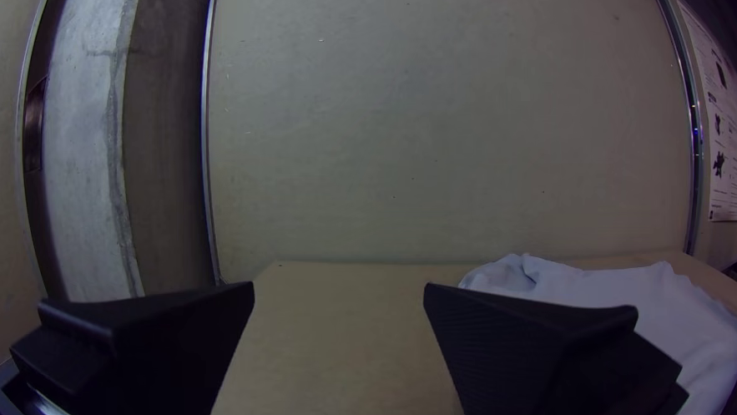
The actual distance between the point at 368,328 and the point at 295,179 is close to 351 mm.
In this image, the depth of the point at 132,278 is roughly 395 mm.
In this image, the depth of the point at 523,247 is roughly 564 mm.
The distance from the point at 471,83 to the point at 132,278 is 758 mm.
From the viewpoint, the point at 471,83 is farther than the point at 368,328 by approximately 200 mm.
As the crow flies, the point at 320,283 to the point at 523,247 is 439 mm.
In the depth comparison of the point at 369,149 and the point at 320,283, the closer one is the point at 320,283.
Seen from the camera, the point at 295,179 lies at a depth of 563 mm.
